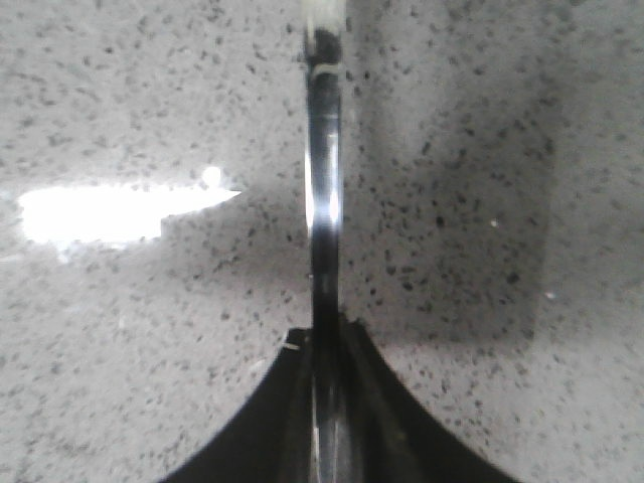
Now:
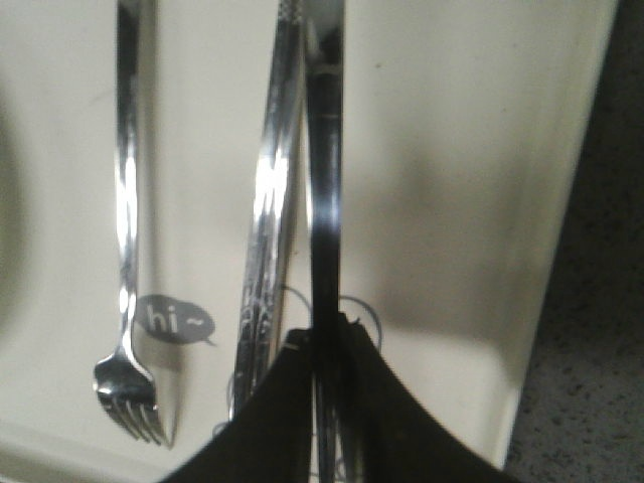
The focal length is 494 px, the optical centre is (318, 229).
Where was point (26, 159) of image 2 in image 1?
out of view
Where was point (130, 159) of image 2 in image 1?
out of view
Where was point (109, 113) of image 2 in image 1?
out of view
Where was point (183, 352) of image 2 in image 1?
out of view
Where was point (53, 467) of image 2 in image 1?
out of view
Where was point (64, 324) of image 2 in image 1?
out of view
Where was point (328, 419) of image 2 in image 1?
moved
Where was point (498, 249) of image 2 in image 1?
out of view
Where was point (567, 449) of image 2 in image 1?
out of view
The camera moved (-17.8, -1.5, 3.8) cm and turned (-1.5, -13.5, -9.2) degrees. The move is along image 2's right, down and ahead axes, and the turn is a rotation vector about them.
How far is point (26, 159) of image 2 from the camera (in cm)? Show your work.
Match in image 1: out of view, so can't triangulate
Estimated depth ~ 17.4 cm
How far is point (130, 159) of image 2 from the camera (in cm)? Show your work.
Match in image 1: out of view, so can't triangulate
Estimated depth ~ 16.3 cm
